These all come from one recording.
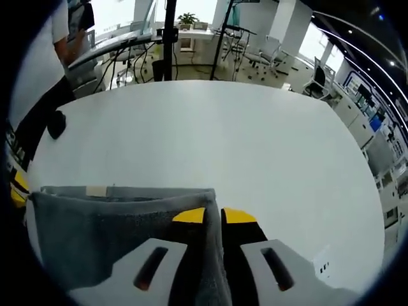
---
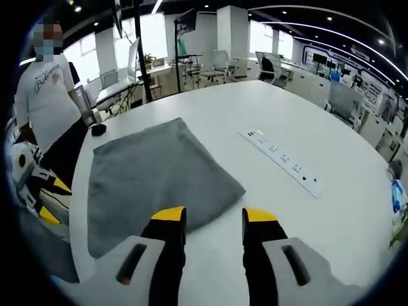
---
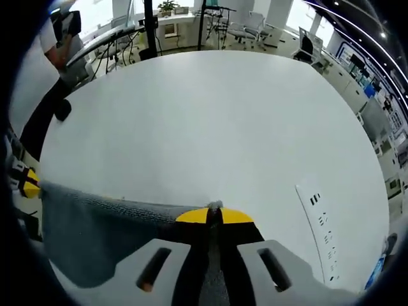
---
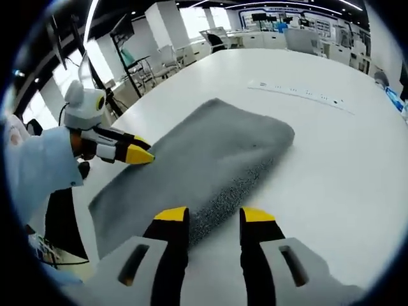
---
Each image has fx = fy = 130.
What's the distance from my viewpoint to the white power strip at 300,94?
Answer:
24.8 cm
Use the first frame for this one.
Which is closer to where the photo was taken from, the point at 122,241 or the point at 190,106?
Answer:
The point at 122,241
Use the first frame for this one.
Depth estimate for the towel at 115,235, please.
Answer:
10.0 cm
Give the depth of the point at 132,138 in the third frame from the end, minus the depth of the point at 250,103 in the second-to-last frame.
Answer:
15.4 cm
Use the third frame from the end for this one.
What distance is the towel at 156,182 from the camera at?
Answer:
27.2 cm
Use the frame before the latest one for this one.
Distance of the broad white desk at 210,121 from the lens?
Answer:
21.0 cm
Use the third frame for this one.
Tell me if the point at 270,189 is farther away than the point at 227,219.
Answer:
Yes
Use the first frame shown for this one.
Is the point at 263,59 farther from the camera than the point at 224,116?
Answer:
Yes
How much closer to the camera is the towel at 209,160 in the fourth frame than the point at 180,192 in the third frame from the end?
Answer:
8.3 cm
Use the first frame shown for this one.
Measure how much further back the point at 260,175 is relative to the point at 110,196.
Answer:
5.7 cm
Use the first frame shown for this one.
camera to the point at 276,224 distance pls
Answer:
14.4 cm
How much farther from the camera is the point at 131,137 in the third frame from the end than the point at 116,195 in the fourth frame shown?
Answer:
23.0 cm
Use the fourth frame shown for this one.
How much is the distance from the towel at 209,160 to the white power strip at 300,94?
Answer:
26.7 cm
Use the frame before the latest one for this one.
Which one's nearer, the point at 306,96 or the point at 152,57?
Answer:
The point at 306,96
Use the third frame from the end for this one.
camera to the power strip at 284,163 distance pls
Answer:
30.1 cm
